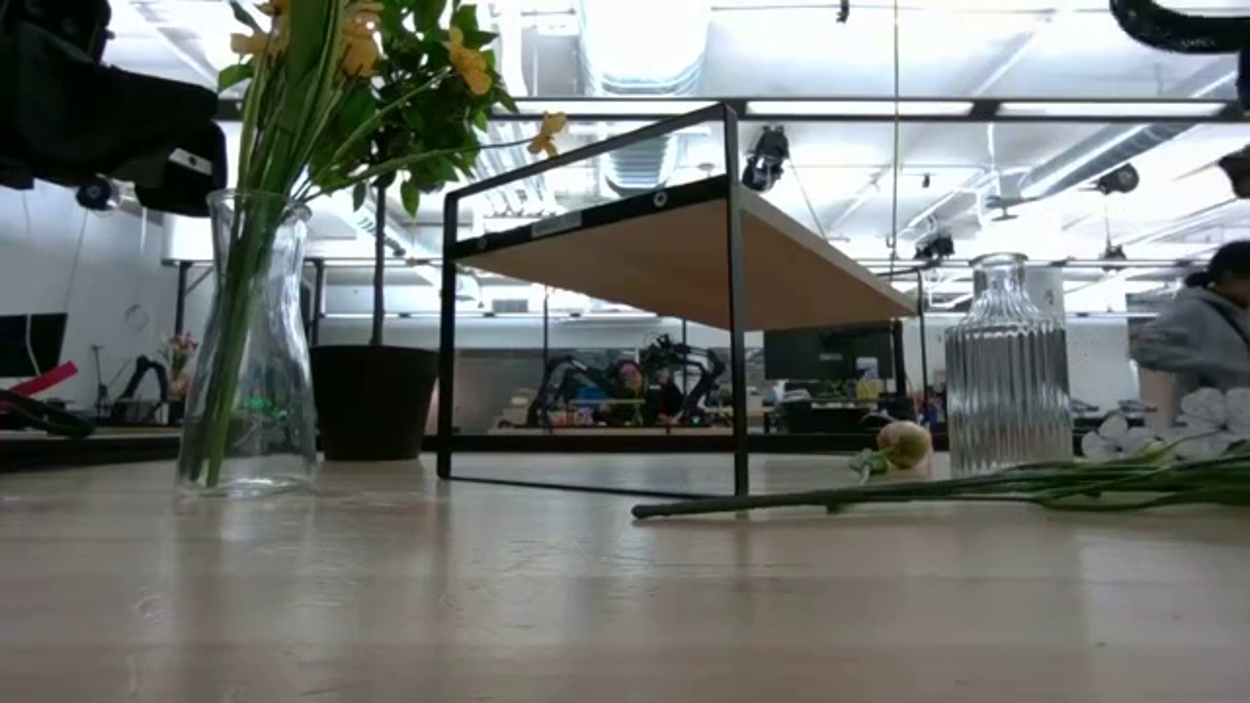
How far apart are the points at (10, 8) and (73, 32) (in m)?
0.030
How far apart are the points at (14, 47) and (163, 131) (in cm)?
6.6
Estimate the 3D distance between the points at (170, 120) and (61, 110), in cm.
5.1
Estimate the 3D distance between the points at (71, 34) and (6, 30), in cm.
3.1
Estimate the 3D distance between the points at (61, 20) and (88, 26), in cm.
1.4
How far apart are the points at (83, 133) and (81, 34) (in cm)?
9.1
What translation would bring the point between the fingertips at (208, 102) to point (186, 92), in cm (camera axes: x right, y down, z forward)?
-0.8, -0.3, -0.5
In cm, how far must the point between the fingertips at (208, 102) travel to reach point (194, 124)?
1.4
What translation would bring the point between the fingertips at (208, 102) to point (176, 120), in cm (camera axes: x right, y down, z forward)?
-1.3, 1.0, -0.4
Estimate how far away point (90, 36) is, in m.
0.357
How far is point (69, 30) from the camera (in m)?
0.346
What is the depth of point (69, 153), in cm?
31.3
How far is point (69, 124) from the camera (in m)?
0.309
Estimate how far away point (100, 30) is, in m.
0.360
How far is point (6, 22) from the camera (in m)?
0.319
